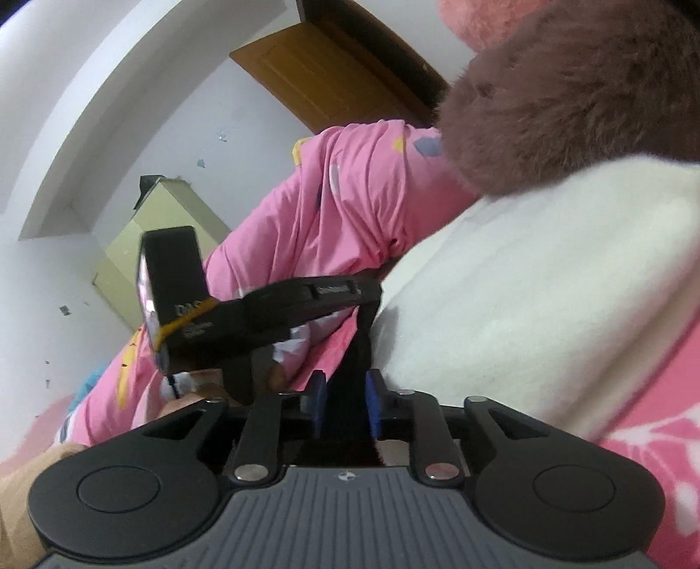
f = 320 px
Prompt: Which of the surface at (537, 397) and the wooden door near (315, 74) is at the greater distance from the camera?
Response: the wooden door near (315, 74)

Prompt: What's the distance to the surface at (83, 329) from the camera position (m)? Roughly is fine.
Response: 1.7m

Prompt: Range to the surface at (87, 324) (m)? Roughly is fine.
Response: 1.7m

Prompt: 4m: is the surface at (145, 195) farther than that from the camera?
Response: no

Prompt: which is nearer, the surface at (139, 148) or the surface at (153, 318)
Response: the surface at (153, 318)

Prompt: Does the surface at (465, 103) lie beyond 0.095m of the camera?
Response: yes

